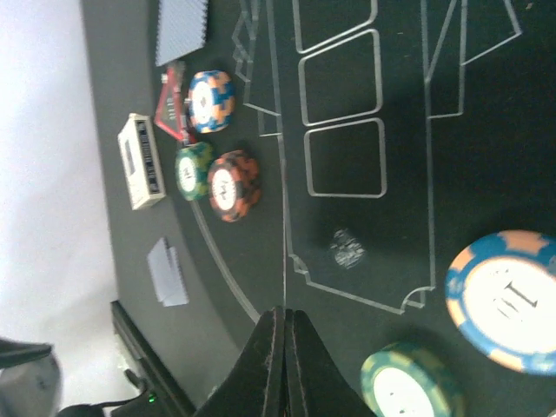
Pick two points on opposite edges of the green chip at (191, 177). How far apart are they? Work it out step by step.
Physical size ≈ 4.4 cm
Edge pixels: (187, 199), (199, 143)
Size in the image = √((199 − 187)² + (199 − 143)²) = 57 px
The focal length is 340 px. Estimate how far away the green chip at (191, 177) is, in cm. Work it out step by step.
Depth = focal length × physical size / size in the image = 340 × 4.4 / 57 = 26.2 cm
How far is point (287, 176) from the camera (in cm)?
19.2
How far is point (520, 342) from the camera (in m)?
0.097
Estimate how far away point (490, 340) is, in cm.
10.4
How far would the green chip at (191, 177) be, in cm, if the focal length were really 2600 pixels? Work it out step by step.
Depth = focal length × physical size / size in the image = 2600 × 4.4 / 57 = 200.7 cm
